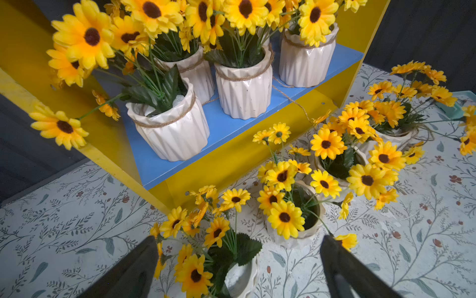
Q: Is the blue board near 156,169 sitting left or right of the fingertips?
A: Left, no doubt.
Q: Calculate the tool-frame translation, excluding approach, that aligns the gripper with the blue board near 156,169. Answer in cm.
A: Move 11.8 centimetres left and 4.6 centimetres down.
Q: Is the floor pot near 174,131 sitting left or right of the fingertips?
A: Left, no doubt.
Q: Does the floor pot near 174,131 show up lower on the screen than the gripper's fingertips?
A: No.
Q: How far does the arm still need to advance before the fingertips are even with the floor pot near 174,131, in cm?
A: 12.6 centimetres more.
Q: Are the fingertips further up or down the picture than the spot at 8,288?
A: The fingertips are further up in the picture.
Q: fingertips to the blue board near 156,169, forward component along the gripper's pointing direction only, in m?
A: 0.141 metres or so.
